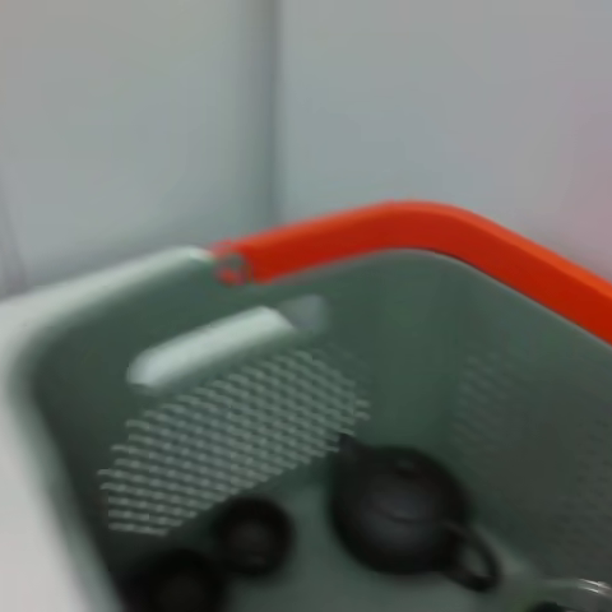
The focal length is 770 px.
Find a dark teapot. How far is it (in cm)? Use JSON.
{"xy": [399, 509], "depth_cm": 43.6}
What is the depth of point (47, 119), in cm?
61.5
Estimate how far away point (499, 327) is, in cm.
41.0
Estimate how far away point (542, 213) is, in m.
0.484
